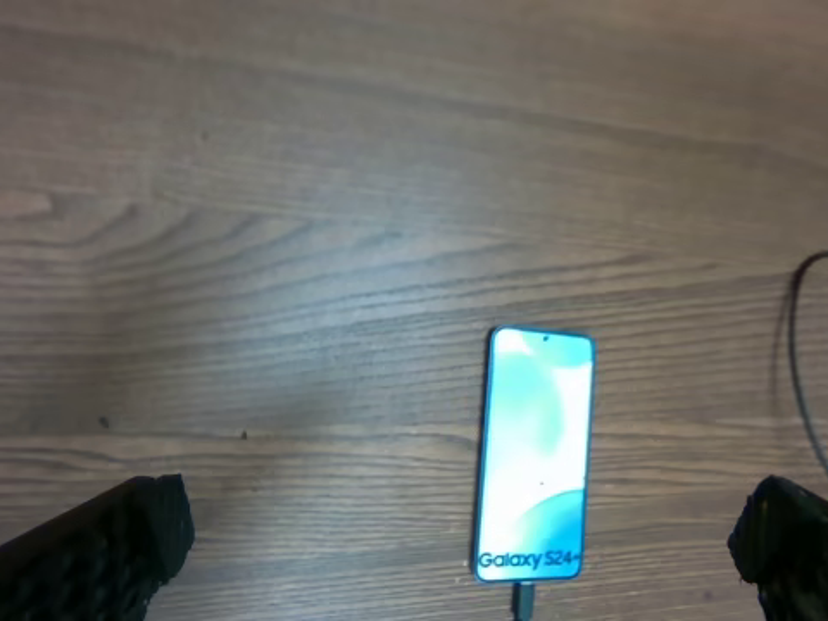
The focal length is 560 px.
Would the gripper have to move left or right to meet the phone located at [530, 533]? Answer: right
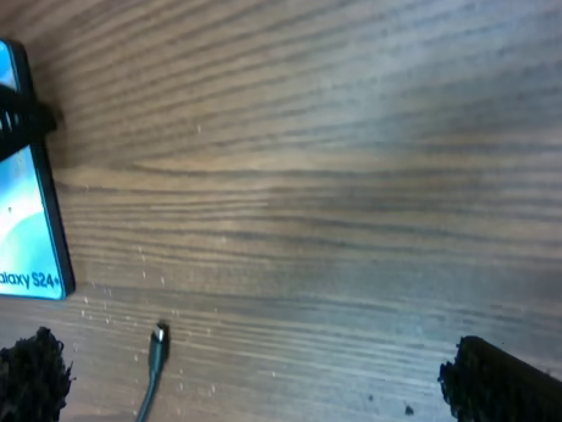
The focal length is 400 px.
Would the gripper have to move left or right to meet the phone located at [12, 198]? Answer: left
